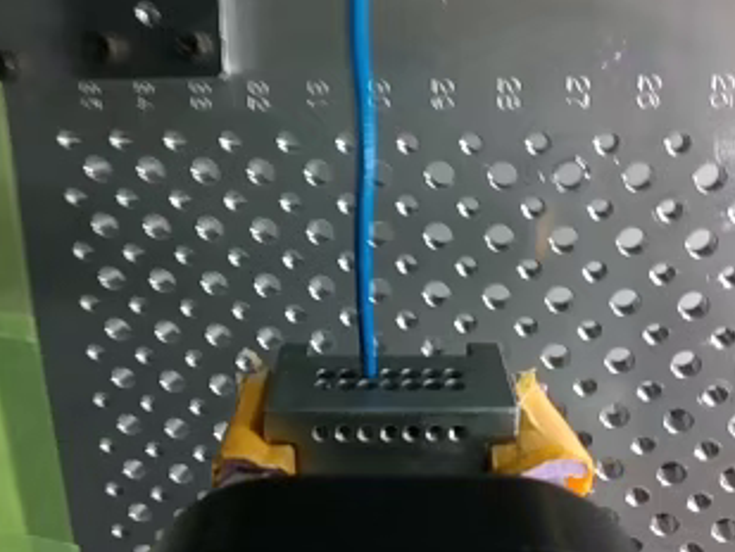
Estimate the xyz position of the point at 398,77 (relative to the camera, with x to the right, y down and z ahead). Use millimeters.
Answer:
(10, -61, 223)

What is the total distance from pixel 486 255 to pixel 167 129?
115mm

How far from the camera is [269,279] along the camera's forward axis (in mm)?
252

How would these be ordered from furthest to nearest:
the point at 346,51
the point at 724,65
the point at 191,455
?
the point at 191,455 > the point at 346,51 > the point at 724,65

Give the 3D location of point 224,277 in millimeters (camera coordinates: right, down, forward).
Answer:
(-51, 0, 255)

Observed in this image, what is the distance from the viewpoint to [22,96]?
0.252 m

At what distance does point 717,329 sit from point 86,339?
0.729 feet

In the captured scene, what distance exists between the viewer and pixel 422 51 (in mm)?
220

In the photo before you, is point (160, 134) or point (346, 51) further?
point (160, 134)

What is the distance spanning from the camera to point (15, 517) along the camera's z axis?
0.307 metres

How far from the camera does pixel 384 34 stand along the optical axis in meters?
0.221

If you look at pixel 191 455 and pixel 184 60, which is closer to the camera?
pixel 184 60

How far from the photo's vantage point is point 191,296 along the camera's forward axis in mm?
259

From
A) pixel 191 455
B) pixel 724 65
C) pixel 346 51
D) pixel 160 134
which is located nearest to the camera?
pixel 724 65

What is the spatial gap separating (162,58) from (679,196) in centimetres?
16.6

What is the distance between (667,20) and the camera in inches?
8.02

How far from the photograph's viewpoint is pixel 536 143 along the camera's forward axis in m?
0.222

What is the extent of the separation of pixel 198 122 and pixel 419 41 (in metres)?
0.078

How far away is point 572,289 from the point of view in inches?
9.03

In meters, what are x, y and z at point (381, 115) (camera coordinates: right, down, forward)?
(0.005, -0.051, 0.228)

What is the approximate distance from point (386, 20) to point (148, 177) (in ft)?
0.319

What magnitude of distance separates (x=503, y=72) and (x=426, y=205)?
4.6 cm

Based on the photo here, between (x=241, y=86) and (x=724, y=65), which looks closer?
(x=724, y=65)
